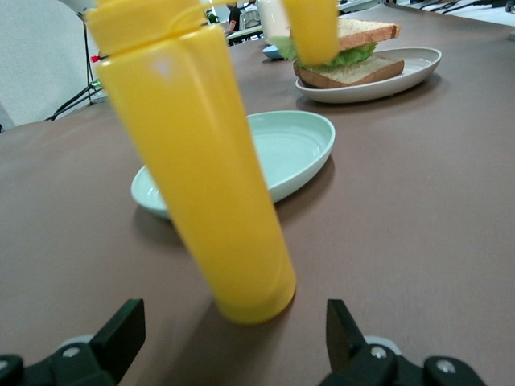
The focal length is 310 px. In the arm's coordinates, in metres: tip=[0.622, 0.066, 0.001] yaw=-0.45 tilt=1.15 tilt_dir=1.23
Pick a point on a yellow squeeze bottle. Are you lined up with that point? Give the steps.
Yellow squeeze bottle: pixel (166, 76)
Spot straight below the gripper: (242, 314)
Gap right in the picture ≈ 0.015 m (measured in the arm's xy plane; from this camera angle, the point appears left of the landing spot)
Gap up in the picture ≈ -0.010 m (measured in the arm's xy plane; from this camera angle, the point appears above the landing spot)
Picture right, in the arm's axes = (cos(yaw), sin(yaw)) = (cos(-0.45), sin(-0.45)) = (0.900, -0.435)
Picture up, in the arm's axes = (-sin(yaw), cos(yaw)) = (0.435, 0.900)
Move = gap right × picture right + gap up × picture up = 0.015 × (0.900, -0.435) + (-0.010) × (0.435, 0.900) = (0.009, -0.016) m
Target = tip + move = (0.622, 0.066) + (0.009, -0.016) = (0.631, 0.050) m
Distance to move = √(0.009² + (-0.016)²) = 0.018 m
Lined up (within 0.02 m)? 0.018 < 0.02, so yes
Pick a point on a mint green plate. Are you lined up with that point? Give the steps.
Mint green plate: pixel (294, 141)
Spot straight below the gripper: (242, 314)
Gap right in the picture ≈ 0.053 m
Gap up in the picture ≈ 0.197 m
Picture right, in the arm's axes = (cos(yaw), sin(yaw)) = (cos(-0.45), sin(-0.45)) = (0.900, -0.435)
Picture up, in the arm's axes = (-sin(yaw), cos(yaw)) = (0.435, 0.900)
Move = gap right × picture right + gap up × picture up = 0.053 × (0.900, -0.435) + 0.197 × (0.435, 0.900) = (0.133, 0.154) m
Target = tip + move = (0.622, 0.066) + (0.133, 0.154) = (0.755, 0.220) m
Distance to move = √(0.133² + 0.154²) = 0.203 m
Lined up (within 0.02 m)? 0.203 ≥ 0.02, so no
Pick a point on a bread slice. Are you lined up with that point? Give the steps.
Bread slice: pixel (376, 68)
Spot straight below the gripper: (242, 314)
Gap right in the picture ≈ 0.189 m
Gap up in the picture ≈ 0.343 m
Picture right, in the arm's axes = (cos(yaw), sin(yaw)) = (cos(-0.45), sin(-0.45)) = (0.900, -0.435)
Picture up, in the arm's axes = (-sin(yaw), cos(yaw)) = (0.435, 0.900)
Move = gap right × picture right + gap up × picture up = 0.189 × (0.900, -0.435) + 0.343 × (0.435, 0.900) = (0.319, 0.226) m
Target = tip + move = (0.622, 0.066) + (0.319, 0.226) = (0.941, 0.292) m
Distance to move = √(0.319² + 0.226²) = 0.391 m
Lined up (within 0.02 m)? 0.391 ≥ 0.02, so no
